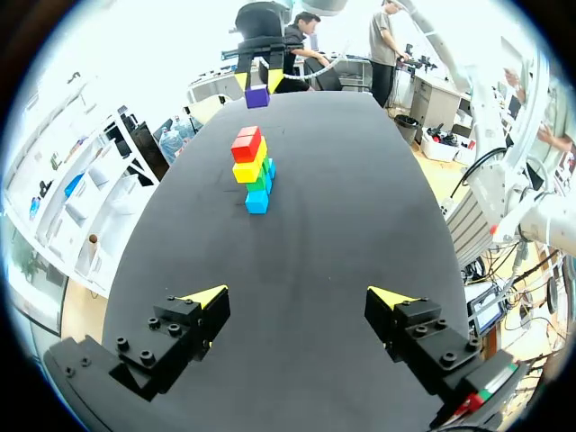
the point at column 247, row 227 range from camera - 31.5 centimetres
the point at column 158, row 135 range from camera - 159.3 centimetres
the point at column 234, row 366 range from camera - 18.6 centimetres
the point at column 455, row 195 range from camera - 125.7 centimetres
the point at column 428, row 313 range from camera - 6.3 centimetres
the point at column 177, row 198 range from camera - 38.2 centimetres
